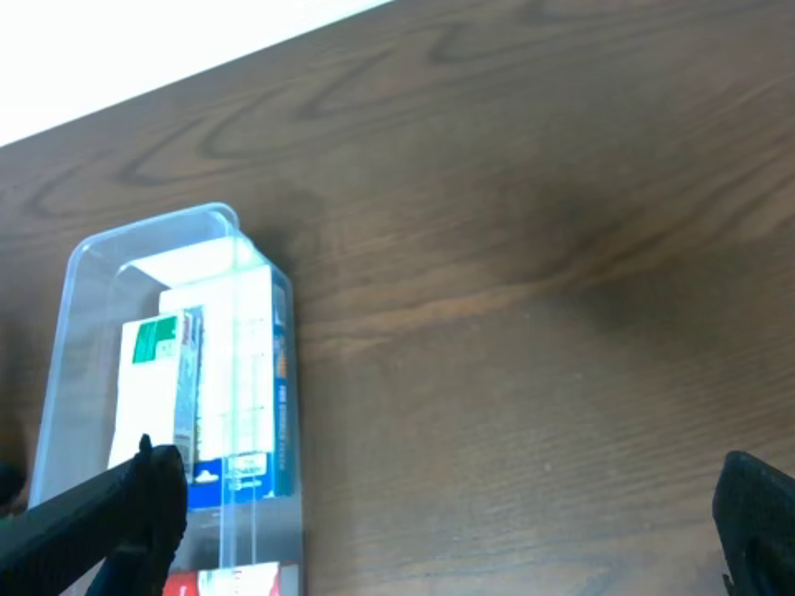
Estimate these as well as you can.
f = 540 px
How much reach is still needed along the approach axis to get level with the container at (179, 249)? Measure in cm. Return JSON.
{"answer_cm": 29.7}

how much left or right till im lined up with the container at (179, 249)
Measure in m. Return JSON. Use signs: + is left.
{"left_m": 0.199}

